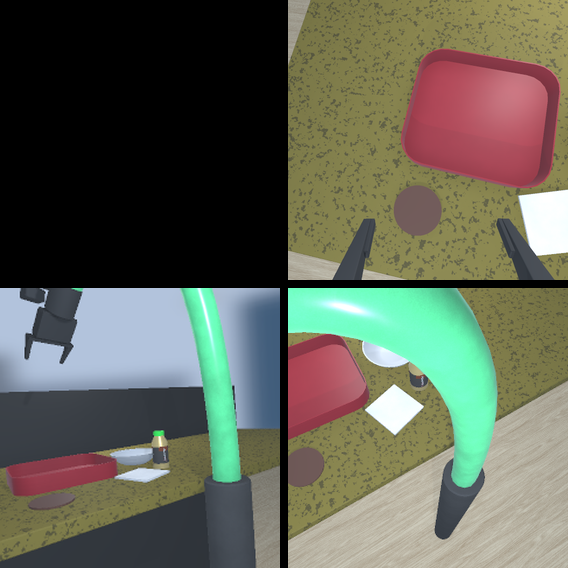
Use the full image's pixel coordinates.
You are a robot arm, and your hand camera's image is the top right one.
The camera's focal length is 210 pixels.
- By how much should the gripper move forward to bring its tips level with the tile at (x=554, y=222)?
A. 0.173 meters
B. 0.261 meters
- A. 0.173 meters
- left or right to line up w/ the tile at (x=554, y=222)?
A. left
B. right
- B. right
